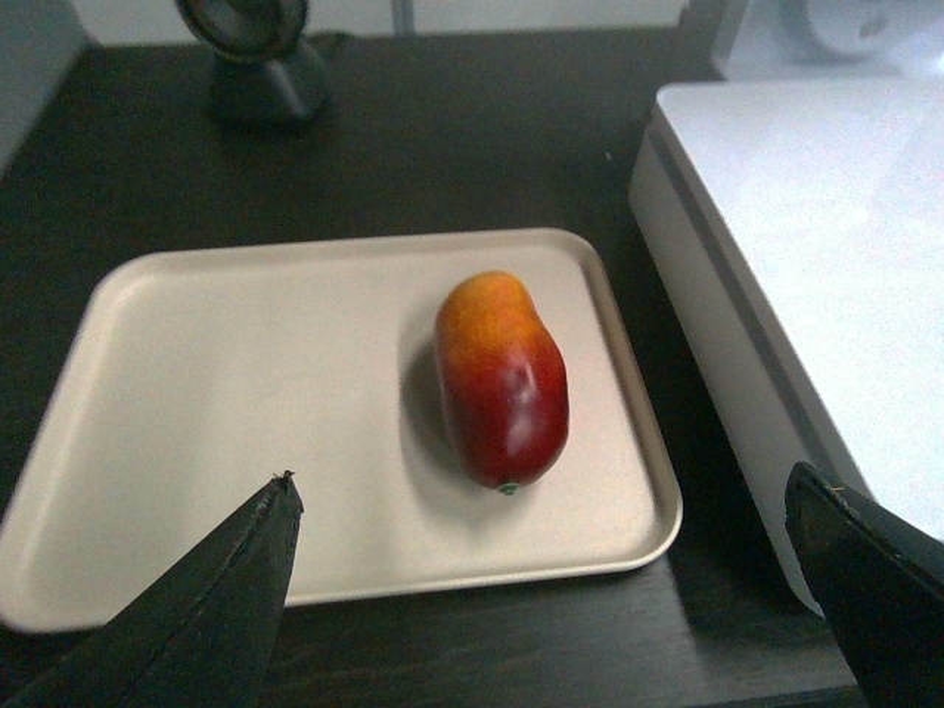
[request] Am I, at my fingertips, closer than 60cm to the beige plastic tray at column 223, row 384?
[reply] Yep.
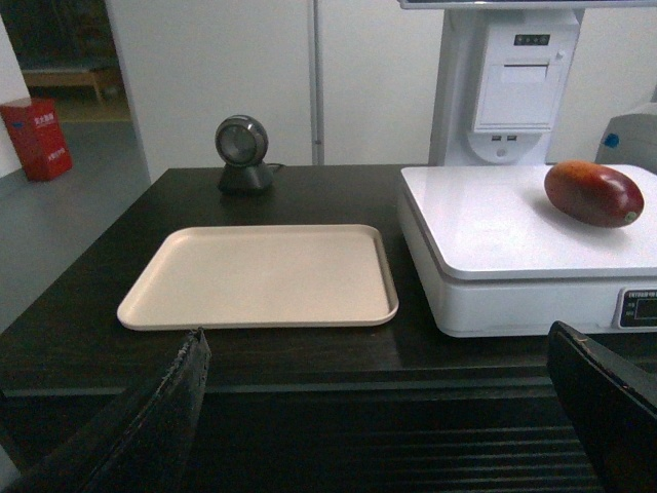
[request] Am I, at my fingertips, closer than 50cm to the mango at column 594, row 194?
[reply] Yep.
